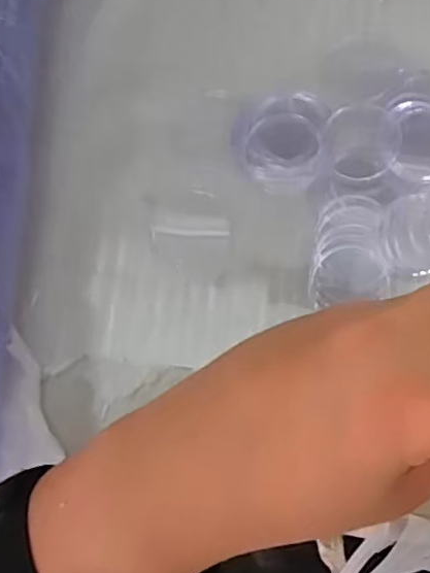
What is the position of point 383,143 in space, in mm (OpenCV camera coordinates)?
(94, -78, 345)

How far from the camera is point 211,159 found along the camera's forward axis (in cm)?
37.0

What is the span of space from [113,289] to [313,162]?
0.427ft

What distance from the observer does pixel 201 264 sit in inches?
14.09

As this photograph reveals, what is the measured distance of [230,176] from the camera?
0.366 m

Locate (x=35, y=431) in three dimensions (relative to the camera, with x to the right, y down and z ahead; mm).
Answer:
(-91, 77, 346)

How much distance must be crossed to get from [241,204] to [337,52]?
0.107m

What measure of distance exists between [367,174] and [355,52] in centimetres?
7.9

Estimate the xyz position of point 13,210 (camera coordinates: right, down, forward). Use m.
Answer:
(-0.099, -0.037, 0.356)

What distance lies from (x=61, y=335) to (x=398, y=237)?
0.623ft

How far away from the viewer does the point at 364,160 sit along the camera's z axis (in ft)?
1.141

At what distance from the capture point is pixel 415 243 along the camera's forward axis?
33.8cm

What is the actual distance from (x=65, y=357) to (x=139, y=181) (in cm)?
10.5

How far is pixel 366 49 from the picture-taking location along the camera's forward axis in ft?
1.225

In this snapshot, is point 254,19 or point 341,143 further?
point 254,19

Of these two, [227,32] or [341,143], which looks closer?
[341,143]

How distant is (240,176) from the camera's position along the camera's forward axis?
1.193 ft

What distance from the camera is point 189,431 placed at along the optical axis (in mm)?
187

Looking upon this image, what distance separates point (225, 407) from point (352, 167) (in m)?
0.207

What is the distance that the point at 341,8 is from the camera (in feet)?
1.261
